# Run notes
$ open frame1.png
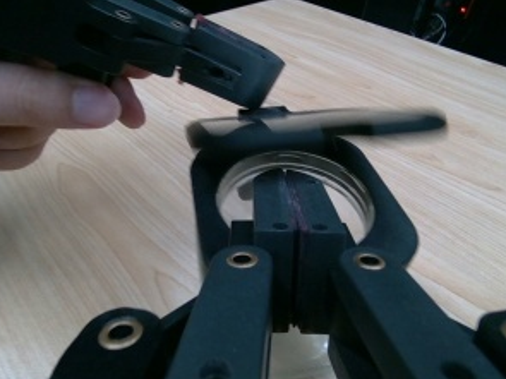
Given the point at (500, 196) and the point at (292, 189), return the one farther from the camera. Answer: point at (500, 196)
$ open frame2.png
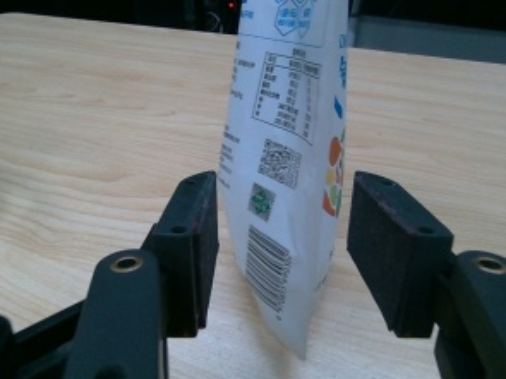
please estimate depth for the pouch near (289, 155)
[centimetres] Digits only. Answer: 14.3
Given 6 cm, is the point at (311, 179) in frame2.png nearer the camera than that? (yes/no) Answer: No.
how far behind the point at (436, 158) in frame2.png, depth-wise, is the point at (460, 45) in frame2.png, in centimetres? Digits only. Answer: 110.4
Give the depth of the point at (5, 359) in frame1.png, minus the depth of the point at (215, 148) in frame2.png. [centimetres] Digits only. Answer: -13.1
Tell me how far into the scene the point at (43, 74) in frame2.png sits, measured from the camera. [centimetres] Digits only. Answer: 42.3
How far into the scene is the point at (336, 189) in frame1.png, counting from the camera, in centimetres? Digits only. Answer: 13.6
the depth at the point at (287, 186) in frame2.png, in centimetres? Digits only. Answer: 14.5
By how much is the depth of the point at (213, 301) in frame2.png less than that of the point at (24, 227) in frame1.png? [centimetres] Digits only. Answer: 3.7
